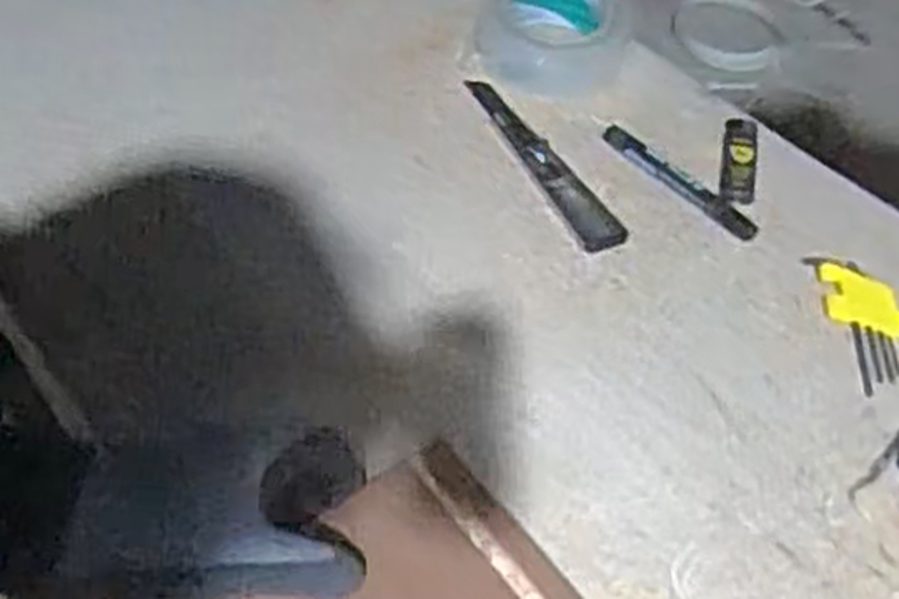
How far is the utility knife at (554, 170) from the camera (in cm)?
82.1
